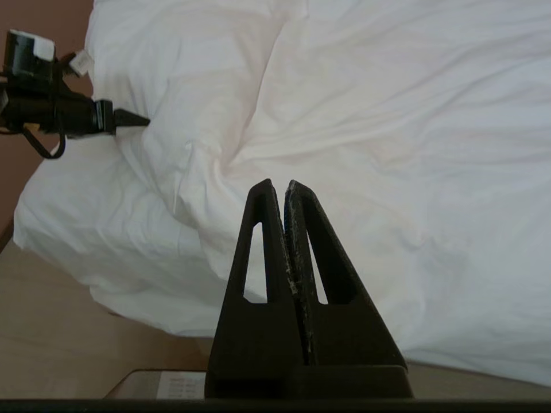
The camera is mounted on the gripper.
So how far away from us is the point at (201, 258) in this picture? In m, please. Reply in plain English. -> I'd estimate 0.579 m.
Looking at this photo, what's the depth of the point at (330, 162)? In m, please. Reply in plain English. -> 0.479 m, roughly.
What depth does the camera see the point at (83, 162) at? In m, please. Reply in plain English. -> About 0.694 m.
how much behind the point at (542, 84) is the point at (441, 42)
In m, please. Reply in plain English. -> Estimated 0.130 m.
